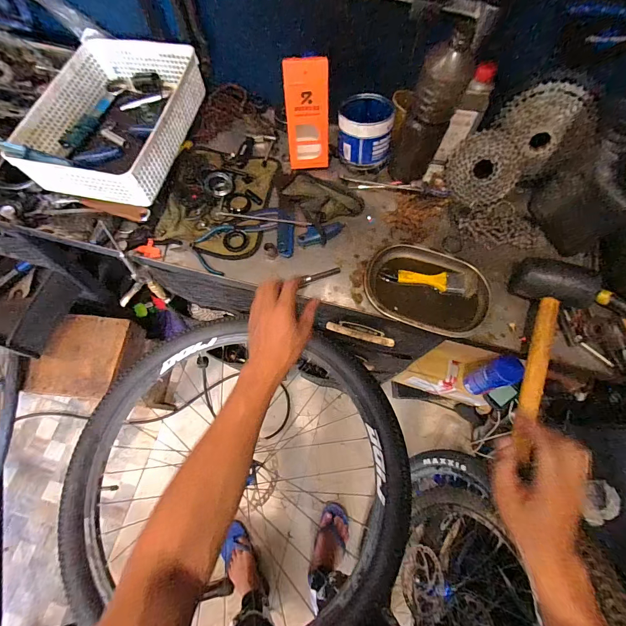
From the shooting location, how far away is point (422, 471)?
1069mm

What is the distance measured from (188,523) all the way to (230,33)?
2.586 feet

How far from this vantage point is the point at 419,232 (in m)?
0.636

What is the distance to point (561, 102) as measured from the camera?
55.1 cm

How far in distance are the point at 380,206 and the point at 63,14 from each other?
696 mm

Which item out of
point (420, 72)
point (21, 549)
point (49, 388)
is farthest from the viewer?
point (21, 549)

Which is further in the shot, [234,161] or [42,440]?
[42,440]

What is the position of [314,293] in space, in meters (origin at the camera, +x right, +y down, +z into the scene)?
(0.004, -0.034, 0.596)

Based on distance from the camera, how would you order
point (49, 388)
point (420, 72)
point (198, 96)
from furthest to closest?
point (49, 388) > point (198, 96) > point (420, 72)

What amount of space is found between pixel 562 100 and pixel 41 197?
95.1 cm

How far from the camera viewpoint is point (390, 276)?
603 millimetres

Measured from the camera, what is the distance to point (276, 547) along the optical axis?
1186 mm

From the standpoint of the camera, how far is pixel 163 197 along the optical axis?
651 millimetres

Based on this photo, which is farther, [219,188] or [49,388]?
[49,388]

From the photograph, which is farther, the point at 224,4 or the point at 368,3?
the point at 224,4

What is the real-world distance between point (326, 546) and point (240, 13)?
1.479m

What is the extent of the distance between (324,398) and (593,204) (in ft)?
3.397

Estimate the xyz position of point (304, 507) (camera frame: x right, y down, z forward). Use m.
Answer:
(-0.029, 0.716, 1.224)

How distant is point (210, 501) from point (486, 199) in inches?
26.50

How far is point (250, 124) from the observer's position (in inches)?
28.04

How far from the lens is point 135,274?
63.2 cm

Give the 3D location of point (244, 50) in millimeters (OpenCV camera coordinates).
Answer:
(-133, -509, 645)

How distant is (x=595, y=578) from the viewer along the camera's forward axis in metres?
0.674
